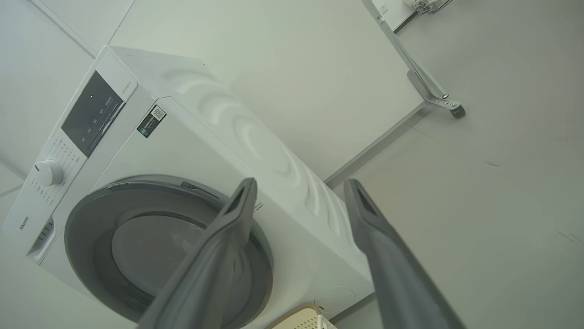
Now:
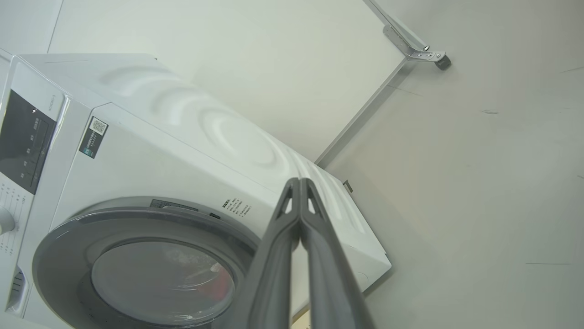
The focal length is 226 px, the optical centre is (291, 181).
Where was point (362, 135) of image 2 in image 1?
[372, 164]
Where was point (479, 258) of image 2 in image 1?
[459, 291]
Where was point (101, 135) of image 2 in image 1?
[158, 121]
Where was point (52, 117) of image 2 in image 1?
[123, 98]
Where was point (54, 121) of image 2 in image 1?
[124, 102]
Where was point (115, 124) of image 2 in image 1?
[172, 115]
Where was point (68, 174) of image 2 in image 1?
[122, 146]
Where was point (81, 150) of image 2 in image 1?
[138, 129]
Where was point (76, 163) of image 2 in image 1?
[131, 139]
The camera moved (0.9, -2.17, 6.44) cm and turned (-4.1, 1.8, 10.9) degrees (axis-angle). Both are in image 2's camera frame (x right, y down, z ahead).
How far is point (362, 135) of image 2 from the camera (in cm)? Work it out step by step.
Same point in image 1: (372, 164)
Lens distortion: small
With the camera's turn undone = (372, 164) rotated by (4.1, -1.8, -10.9) degrees = (359, 134)
Parallax in x = 359 - 362 = -3 px, too small to triangulate
Depth by eye ≈ 102.2 cm
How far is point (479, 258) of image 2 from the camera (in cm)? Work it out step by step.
Same point in image 1: (459, 291)
Lens distortion: small
With the camera's turn undone = (459, 291) rotated by (4.1, -1.8, -10.9) degrees = (459, 238)
Parallax in x = 459 - 479 = -20 px
Pixels from centre = 459 - 291 = 168 px
Depth = (focal length · move right - pixels from centre · move ahead) / parallax = (226 · 0.9 - 168 · 6.44) / (-20) = (203.4 - 1081.92) / (-20) = -878.52 / (-20) = 43.9 cm
